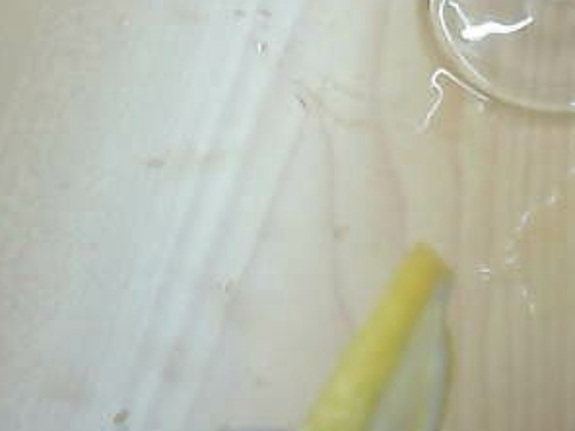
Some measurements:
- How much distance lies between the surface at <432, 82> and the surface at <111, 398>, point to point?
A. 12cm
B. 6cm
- A. 12cm
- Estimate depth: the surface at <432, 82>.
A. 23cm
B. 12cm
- A. 23cm
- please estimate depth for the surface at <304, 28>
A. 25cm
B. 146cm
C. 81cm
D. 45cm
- A. 25cm
